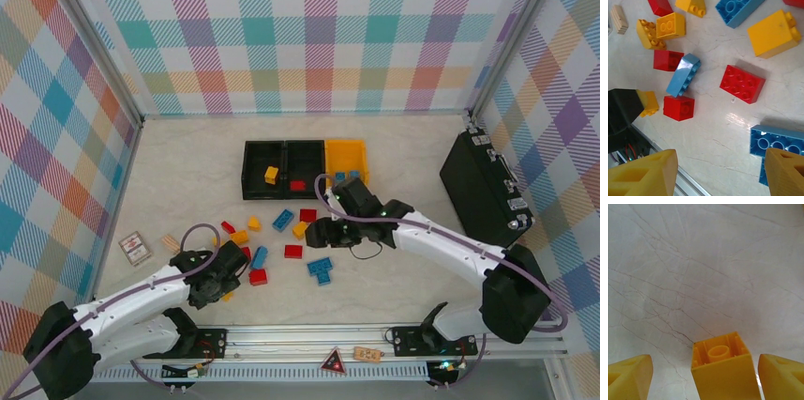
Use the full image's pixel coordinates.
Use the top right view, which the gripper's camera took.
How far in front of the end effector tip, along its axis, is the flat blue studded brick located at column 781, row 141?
2.7 in
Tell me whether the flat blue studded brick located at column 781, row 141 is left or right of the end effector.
Right
